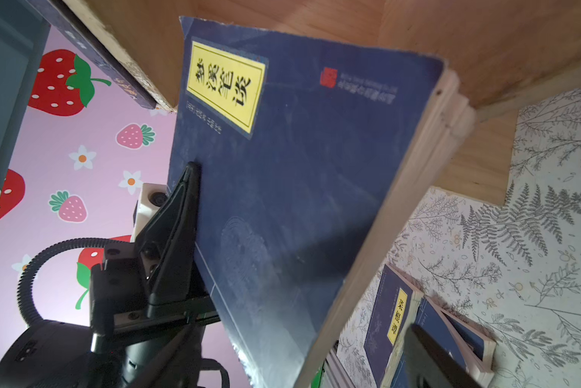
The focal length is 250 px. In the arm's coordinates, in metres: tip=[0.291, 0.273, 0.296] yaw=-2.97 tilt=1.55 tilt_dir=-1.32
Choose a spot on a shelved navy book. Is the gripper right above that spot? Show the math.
Shelved navy book: at (320, 132)
Spot straight below the gripper: (304, 341)
Error right in the picture ≈ 0.064 m
Error up in the picture ≈ 0.028 m
Picture right, in the arm's axes = (cos(yaw), sin(yaw)) = (cos(-2.97), sin(-2.97)) = (-0.985, -0.171)
Picture up, in the arm's axes = (-sin(yaw), cos(yaw)) = (0.171, -0.985)
Move = error right × picture right + error up × picture up = 0.064 × (-0.985, -0.171) + 0.028 × (0.171, -0.985) = (-0.058, -0.039) m
Target = tip + move = (0.291, 0.273) + (-0.058, -0.039) = (0.233, 0.234) m
Length of the move = √((-0.058)² + (-0.039)²) = 0.070 m
Lined up (within 0.02 m)? 0.070 ≥ 0.02, so no
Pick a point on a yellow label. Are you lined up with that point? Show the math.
Yellow label: at (224, 76)
Spot straight below the gripper: (304, 341)
Error right in the picture ≈ 0.056 m, ignoring height (the point only appears left of the landing spot because of the viewpoint)
Error up in the picture ≈ 0.092 m
Picture right, in the arm's axes = (cos(yaw), sin(yaw)) = (cos(-2.97), sin(-2.97)) = (-0.985, -0.171)
Picture up, in the arm's axes = (-sin(yaw), cos(yaw)) = (0.171, -0.985)
Move = error right × picture right + error up × picture up = 0.056 × (-0.985, -0.171) + 0.092 × (0.171, -0.985) = (-0.039, -0.100) m
Target = tip + move = (0.291, 0.273) + (-0.039, -0.100) = (0.252, 0.173) m
Length of the move = √((-0.039)² + (-0.100)²) = 0.107 m
Lined up (within 0.02 m)? 0.107 ≥ 0.02, so no
